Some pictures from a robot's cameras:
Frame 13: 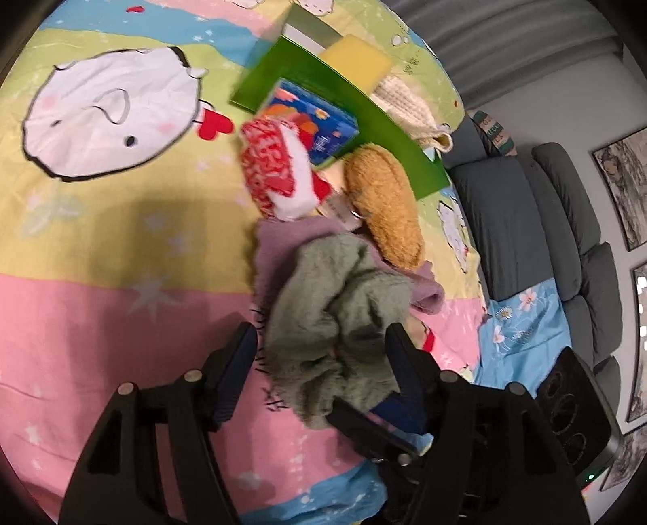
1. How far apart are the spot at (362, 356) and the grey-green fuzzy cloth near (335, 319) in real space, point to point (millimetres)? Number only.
24
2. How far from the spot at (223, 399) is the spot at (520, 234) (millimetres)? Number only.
1035
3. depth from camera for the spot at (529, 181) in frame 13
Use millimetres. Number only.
764
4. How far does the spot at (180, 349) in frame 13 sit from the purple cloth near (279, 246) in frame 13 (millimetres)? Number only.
76
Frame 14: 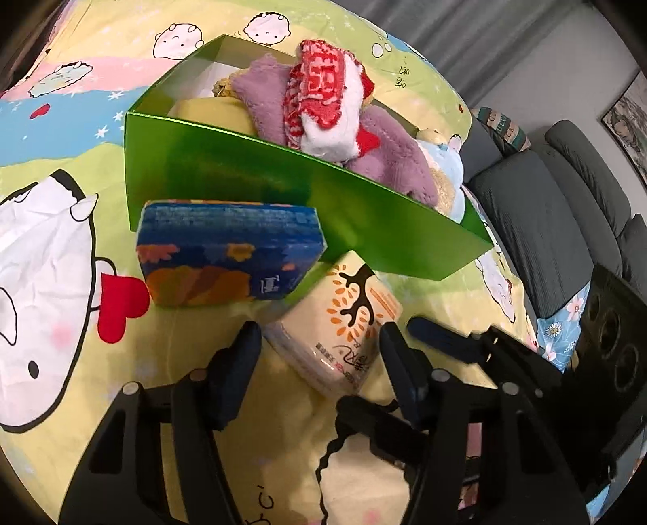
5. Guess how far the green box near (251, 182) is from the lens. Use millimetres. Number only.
92
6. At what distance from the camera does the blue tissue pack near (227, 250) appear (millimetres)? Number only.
80
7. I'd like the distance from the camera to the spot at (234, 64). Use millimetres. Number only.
172
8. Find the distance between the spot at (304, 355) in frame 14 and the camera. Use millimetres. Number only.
102
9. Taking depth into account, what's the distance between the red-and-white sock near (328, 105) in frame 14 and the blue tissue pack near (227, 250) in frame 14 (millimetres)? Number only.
80
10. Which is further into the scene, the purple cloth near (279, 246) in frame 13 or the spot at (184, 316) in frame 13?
purple cloth near (279, 246) in frame 13
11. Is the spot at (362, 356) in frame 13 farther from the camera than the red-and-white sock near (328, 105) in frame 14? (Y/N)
Y.
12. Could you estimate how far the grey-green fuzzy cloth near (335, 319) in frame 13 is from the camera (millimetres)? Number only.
122
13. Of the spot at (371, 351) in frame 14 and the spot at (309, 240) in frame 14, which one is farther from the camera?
spot at (371, 351) in frame 14
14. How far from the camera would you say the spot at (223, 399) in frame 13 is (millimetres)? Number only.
71
